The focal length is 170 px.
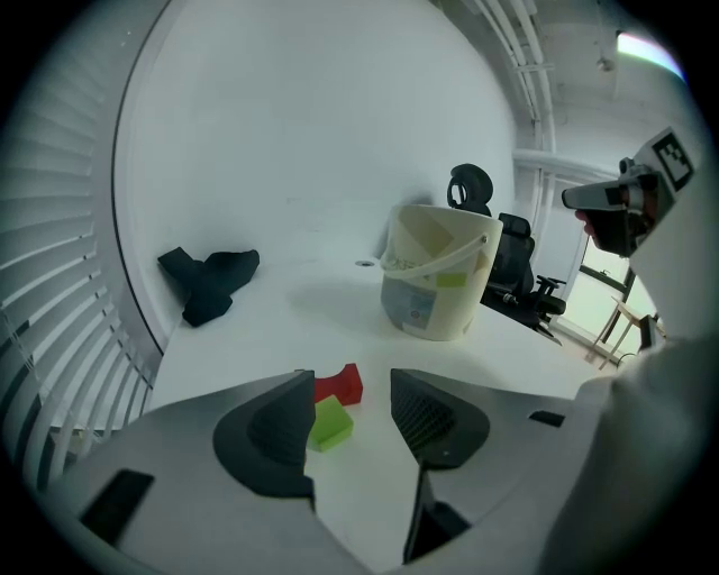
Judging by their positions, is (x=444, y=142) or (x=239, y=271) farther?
(x=444, y=142)

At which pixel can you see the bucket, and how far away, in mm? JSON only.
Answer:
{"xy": [437, 286], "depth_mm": 205}

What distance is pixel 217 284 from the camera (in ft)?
0.88

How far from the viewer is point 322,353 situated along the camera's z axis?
8.07 inches

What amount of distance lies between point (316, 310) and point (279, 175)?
0.40 metres

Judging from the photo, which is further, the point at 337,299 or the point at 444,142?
the point at 444,142

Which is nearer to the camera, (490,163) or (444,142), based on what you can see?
(444,142)

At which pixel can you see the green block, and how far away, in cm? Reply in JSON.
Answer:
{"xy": [330, 426], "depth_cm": 10.1}

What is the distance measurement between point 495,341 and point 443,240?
0.20 meters

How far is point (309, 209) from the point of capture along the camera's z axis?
0.49m

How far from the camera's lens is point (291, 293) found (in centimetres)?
34.2

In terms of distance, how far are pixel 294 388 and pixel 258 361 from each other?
0.14 metres

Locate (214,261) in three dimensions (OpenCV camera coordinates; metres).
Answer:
(-0.353, -0.063, 0.342)

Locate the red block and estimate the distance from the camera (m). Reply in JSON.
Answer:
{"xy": [339, 384], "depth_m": 0.146}

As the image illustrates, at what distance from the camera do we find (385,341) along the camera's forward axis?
233mm

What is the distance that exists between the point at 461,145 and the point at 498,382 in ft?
4.10

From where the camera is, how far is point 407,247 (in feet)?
0.71

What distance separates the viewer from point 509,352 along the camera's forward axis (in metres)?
0.21

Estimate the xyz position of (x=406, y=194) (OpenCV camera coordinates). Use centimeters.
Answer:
(21.6, -40.7, 67.9)

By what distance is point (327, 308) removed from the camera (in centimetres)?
30.4
